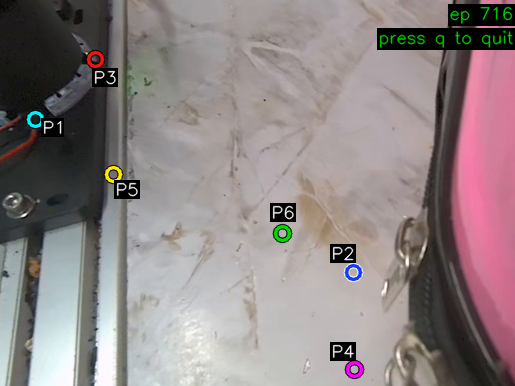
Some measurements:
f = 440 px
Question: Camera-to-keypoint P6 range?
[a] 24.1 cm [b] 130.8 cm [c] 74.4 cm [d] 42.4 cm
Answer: [a] 24.1 cm

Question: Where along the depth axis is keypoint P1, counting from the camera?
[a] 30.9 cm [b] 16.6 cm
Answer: [a] 30.9 cm

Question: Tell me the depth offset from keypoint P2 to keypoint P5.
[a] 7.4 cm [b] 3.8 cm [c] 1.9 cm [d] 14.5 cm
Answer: [a] 7.4 cm

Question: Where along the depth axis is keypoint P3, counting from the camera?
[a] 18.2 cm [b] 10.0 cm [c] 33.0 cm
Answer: [c] 33.0 cm

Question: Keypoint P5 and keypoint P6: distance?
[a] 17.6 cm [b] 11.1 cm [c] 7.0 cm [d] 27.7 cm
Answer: [b] 11.1 cm

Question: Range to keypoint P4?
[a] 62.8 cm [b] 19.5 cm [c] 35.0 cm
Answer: [b] 19.5 cm

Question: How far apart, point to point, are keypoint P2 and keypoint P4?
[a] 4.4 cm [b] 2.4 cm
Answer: [a] 4.4 cm

